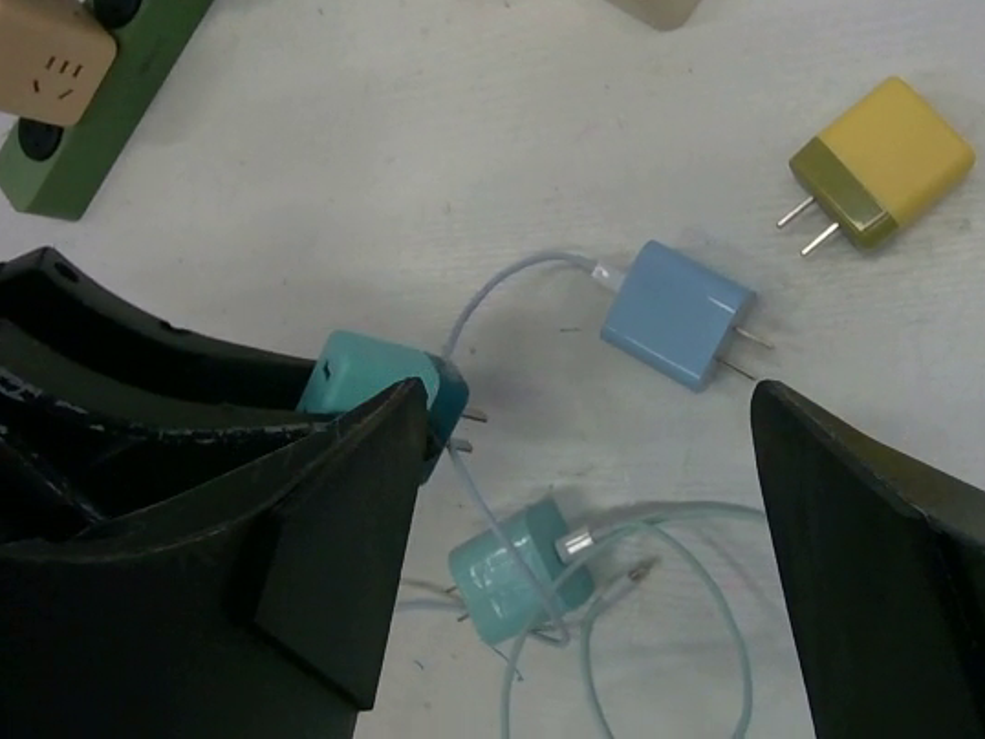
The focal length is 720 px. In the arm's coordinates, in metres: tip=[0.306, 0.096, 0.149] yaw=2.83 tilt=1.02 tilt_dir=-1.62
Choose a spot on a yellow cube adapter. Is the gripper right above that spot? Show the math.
Yellow cube adapter: at (892, 158)
Spot straight below the gripper: (734, 389)
Offset right in the picture ≈ 0.059 m
Offset up in the picture ≈ 0.074 m
Picture right, in the arm's axes = (cos(yaw), sin(yaw)) = (cos(2.83), sin(2.83)) = (-0.952, 0.307)
Picture up, in the arm's axes = (-sin(yaw), cos(yaw)) = (-0.307, -0.952)
Move = offset right × picture right + offset up × picture up = 0.059 × (-0.952, 0.307) + 0.074 × (-0.307, -0.952) = (-0.079, -0.052) m
Target = tip + move = (0.306, 0.096) + (-0.079, -0.052) = (0.227, 0.044) m
Distance to move = √((-0.079)² + (-0.052)²) = 0.095 m
Lined up (within 0.02 m)? 0.095 ≥ 0.02, so no
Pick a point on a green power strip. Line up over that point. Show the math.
Green power strip: at (54, 185)
Spot straight below the gripper: (734, 389)
Offset right in the picture ≈ -0.373 m
Offset up in the picture ≈ 0.111 m
Picture right, in the arm's axes = (cos(yaw), sin(yaw)) = (cos(2.83), sin(2.83)) = (-0.952, 0.307)
Picture up, in the arm's axes = (-sin(yaw), cos(yaw)) = (-0.307, -0.952)
Move = offset right × picture right + offset up × picture up = -0.373 × (-0.952, 0.307) + 0.111 × (-0.307, -0.952) = (0.321, -0.220) m
Target = tip + move = (0.306, 0.096) + (0.321, -0.220) = (0.627, -0.124) m
Distance to move = √(0.321² + (-0.220)²) = 0.389 m
Lined up to begin with (within 0.02 m)? 0.389 ≥ 0.02, so no
